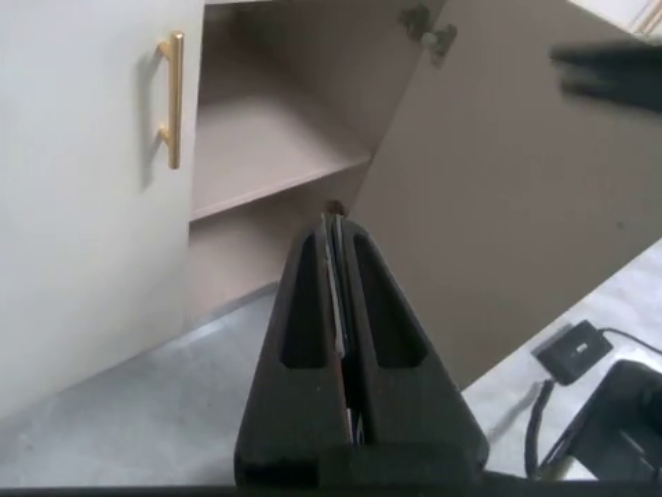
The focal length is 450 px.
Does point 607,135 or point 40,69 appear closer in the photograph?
point 40,69

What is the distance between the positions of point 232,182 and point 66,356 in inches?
14.04

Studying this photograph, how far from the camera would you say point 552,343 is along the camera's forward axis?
3.876 feet

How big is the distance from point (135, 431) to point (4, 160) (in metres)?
0.613

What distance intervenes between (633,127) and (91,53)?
1.873 ft

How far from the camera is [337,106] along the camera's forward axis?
0.851 metres

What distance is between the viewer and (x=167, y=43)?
1.253ft

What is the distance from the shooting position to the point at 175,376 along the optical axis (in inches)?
34.78

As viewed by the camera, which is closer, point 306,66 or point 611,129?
point 611,129

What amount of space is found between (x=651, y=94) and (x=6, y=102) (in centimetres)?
44.9

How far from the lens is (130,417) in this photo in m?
0.814

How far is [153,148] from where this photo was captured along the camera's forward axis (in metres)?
0.463

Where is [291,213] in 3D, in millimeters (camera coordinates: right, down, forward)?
(-95, -84, 1065)

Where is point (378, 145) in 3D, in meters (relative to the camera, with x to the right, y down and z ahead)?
(0.082, -0.181, 0.803)

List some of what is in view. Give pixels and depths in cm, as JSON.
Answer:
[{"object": "open door", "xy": [548, 235], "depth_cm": 66.4}]

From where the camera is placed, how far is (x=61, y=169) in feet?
1.321

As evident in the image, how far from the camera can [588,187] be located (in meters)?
0.602

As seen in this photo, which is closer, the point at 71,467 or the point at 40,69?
the point at 40,69
